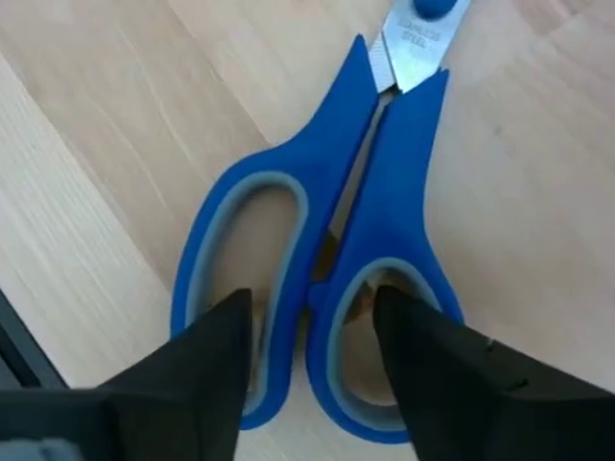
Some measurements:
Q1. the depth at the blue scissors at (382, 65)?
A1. 8.1 centimeters

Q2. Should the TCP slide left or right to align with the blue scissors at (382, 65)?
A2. right

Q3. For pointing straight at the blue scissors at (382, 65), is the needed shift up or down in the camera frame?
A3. up

